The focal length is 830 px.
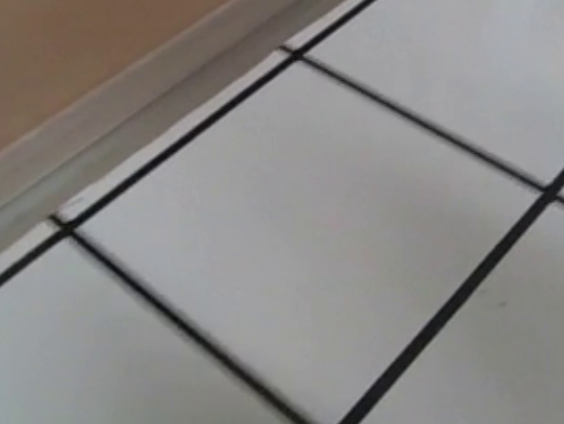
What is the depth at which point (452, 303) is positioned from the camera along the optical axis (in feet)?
0.71

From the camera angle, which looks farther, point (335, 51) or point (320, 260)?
point (335, 51)

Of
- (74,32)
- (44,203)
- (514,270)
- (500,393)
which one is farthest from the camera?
(74,32)

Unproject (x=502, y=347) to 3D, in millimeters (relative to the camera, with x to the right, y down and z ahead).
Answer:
(55, 34, 207)

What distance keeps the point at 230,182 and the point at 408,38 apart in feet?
0.29

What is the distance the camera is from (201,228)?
0.780 ft

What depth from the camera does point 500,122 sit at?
258 millimetres

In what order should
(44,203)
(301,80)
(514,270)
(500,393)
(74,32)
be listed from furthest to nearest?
(74,32), (301,80), (44,203), (514,270), (500,393)

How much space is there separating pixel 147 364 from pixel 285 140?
8.4 centimetres

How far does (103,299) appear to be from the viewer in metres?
0.22

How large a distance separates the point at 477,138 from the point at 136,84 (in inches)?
5.71

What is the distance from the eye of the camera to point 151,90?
0.33 metres

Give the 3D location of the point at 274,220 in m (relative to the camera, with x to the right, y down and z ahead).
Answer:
(-0.002, 0.002, 0.238)

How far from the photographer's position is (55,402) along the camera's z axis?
206mm

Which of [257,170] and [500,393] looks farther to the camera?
[257,170]

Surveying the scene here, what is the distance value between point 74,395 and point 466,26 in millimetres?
181

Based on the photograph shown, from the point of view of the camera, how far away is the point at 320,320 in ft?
0.71

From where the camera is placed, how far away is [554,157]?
0.810 feet

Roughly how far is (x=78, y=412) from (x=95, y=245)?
51 millimetres

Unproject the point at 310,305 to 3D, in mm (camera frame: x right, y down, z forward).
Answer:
(8, 24, 219)

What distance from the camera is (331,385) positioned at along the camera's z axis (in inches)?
8.04
